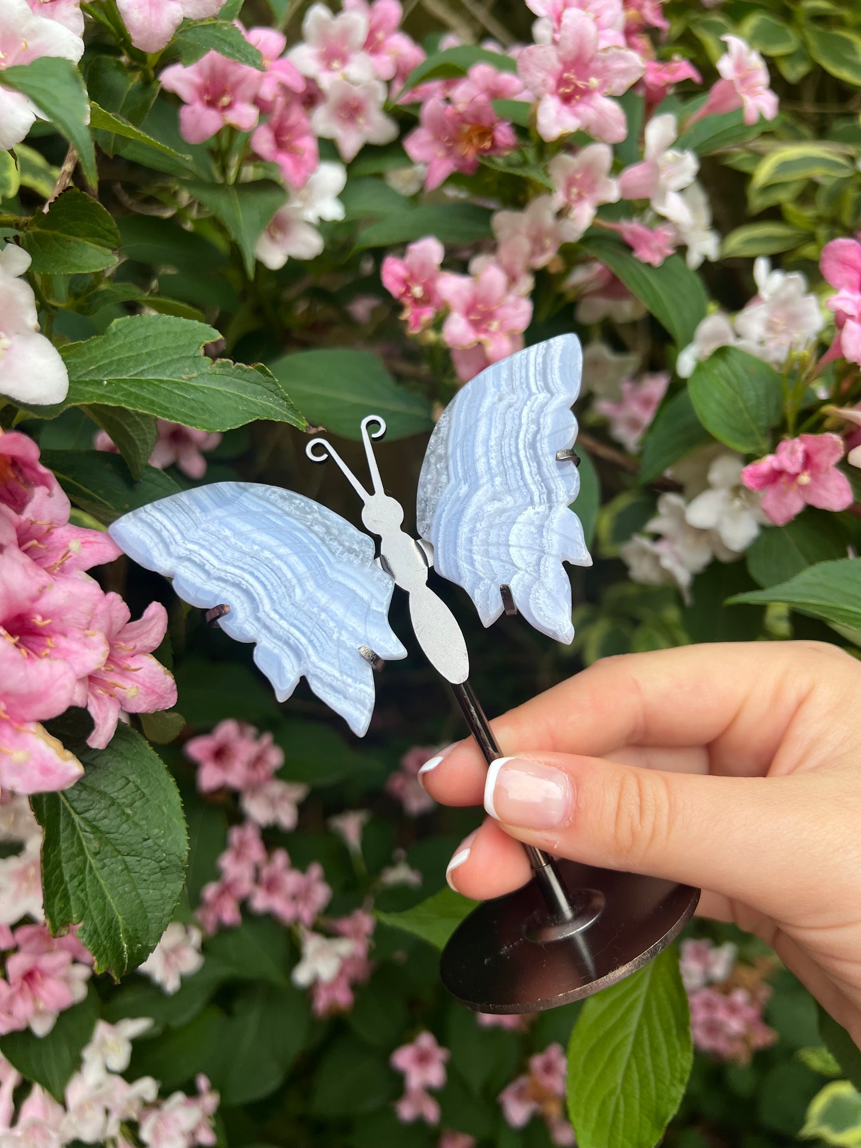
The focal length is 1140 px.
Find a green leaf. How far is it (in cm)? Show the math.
Location: (115, 852)
Endpoints: (110, 971), (165, 671)
Size in the image = √((165 − 110)² + (971 − 671)²) = 305 px
Actual size ≈ 5.4 cm
Distance from the camera = focal length × actual size ÷ size in the image = 1140 × 5.4 ÷ 305 = 20.2 cm
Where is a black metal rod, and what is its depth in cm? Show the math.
Location: (534, 854)
Endpoints: (460, 684), (566, 918)
Size in the image = √((566 − 460)² + (918 − 684)²) = 257 px
Actual size ≈ 5.2 cm
Distance from the camera = focal length × actual size ÷ size in the image = 1140 × 5.2 ÷ 257 = 23.1 cm
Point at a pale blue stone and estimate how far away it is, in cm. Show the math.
Location: (510, 487)
Endpoints: (489, 625), (519, 351)
Size in the image = √((519 − 489)² + (625 − 351)²) = 276 px
Actual size ≈ 5.0 cm
Distance from the camera = focal length × actual size ÷ size in the image = 1140 × 5.0 ÷ 276 = 20.7 cm
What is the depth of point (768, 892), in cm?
21.8
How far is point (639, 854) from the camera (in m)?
0.22
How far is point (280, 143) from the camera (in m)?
0.27
